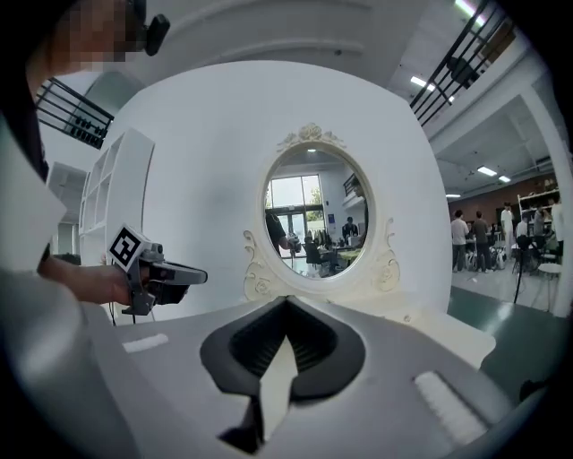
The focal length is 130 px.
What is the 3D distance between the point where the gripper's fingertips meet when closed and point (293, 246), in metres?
0.44

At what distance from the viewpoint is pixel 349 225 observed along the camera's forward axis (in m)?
0.54

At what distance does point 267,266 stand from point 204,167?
58.7 centimetres

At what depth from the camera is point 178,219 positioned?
0.60m

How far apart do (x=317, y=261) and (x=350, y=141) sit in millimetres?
548

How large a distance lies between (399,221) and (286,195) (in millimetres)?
499

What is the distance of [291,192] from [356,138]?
0.40 meters

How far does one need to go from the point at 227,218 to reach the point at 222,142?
1.335ft

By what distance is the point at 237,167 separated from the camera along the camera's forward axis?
22.98 inches

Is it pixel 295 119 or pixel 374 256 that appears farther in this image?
pixel 295 119

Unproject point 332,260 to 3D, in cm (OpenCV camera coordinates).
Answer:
(19.2, 13.2, 53.6)

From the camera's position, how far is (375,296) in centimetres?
46.9

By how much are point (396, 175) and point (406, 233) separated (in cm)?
26.5

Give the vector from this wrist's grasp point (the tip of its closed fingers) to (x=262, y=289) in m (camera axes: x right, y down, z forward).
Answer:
(-0.083, 0.180, 0.386)

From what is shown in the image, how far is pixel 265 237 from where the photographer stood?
51.3 cm

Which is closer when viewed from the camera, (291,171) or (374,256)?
(374,256)

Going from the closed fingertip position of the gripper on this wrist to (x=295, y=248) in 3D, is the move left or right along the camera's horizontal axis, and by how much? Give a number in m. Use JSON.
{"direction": "right", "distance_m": 0.043}

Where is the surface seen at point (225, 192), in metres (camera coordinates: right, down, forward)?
(-0.283, -0.169, 0.584)

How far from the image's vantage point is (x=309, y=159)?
567 mm

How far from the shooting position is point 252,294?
51.1 cm

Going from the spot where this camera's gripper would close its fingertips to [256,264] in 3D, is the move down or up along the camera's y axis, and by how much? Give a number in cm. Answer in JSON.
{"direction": "down", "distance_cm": 8.6}

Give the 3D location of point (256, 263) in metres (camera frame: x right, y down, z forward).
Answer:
(-0.117, 0.135, 0.515)

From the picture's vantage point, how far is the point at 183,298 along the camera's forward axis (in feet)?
1.88

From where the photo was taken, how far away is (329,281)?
19.57 inches

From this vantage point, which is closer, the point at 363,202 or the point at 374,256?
the point at 374,256
